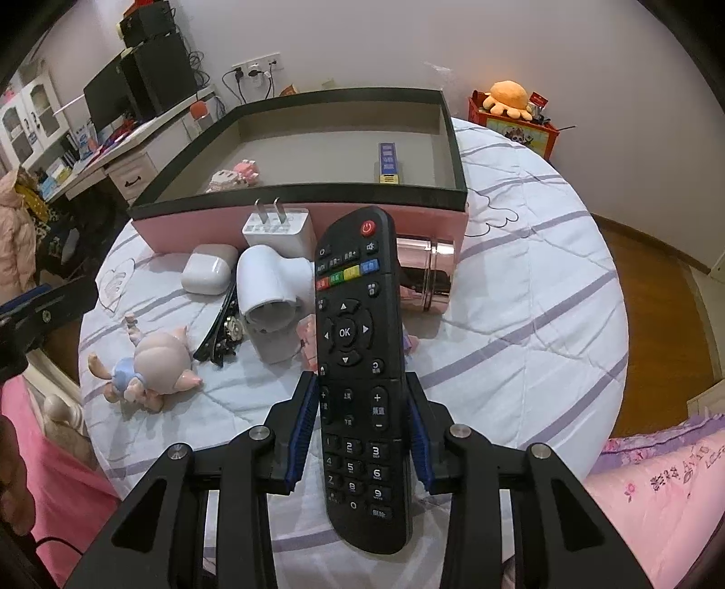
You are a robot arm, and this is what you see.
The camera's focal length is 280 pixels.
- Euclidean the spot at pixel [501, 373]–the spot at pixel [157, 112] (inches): 52.0
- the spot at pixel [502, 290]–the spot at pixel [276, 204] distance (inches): 5.9
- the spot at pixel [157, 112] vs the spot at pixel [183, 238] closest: spot at pixel [183, 238]
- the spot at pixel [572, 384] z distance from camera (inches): 4.9
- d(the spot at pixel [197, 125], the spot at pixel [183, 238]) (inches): 41.4
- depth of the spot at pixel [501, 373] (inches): 5.3
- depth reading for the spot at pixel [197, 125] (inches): 32.0
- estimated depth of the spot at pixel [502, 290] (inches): 6.4
